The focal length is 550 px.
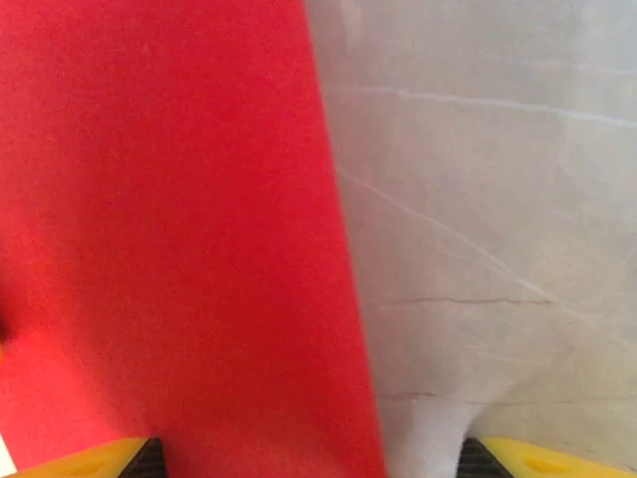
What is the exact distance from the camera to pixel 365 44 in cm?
7.4

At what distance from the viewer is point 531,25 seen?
0.227ft

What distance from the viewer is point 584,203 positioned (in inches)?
2.93

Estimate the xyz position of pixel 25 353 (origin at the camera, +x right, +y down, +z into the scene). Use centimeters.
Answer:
(-5.6, 2.2, 10.2)

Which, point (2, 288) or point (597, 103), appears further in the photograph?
point (2, 288)

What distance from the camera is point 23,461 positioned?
0.11m

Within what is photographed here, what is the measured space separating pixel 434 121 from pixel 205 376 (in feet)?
0.18

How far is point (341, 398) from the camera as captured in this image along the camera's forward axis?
3.50 inches

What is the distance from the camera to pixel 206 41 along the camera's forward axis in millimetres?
75

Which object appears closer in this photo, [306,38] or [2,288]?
[306,38]

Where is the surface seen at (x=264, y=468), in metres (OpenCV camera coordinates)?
(-0.010, 0.041, 0.095)

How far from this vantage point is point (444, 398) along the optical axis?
0.09m

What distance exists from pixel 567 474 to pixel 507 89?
0.05 metres

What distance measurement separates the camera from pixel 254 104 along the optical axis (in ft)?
0.25

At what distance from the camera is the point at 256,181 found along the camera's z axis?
0.263 ft

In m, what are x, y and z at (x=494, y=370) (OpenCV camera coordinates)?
(0.027, 0.020, 0.085)

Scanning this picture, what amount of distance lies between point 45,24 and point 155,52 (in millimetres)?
18

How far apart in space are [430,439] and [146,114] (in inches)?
2.71

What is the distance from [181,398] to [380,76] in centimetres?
6.3
